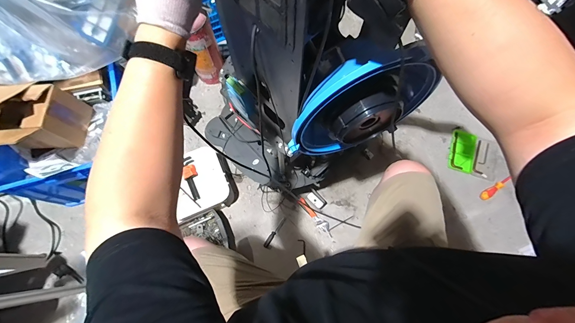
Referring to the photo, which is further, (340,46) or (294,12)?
(340,46)

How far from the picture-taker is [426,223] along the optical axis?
0.590 m

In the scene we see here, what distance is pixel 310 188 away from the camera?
109.3 centimetres

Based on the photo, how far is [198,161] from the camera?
1043mm

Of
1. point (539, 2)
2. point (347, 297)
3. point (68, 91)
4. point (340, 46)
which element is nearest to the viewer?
point (347, 297)

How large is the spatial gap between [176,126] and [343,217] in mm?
877

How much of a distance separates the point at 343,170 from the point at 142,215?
957mm

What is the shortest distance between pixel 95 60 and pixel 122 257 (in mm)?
927

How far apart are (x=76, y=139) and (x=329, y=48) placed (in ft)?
3.014

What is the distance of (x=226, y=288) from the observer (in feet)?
1.813

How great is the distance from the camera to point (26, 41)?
0.855 m

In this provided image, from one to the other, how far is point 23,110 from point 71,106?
17.8 cm

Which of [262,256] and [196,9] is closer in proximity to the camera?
[196,9]

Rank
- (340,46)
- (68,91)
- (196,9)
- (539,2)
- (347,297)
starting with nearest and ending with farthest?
(347,297) → (196,9) → (340,46) → (68,91) → (539,2)

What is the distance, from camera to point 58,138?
33.98 inches

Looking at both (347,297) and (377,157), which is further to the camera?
(377,157)

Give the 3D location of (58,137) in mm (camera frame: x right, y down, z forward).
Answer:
(-737, -78, 855)

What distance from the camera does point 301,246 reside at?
3.433 ft

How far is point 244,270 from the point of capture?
23.75 inches

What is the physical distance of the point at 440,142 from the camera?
1.187 meters

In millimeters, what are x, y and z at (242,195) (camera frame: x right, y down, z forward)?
(-187, 144, 1116)

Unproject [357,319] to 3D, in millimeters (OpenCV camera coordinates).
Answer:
(60, 135, 226)

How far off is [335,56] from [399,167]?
32.7 centimetres
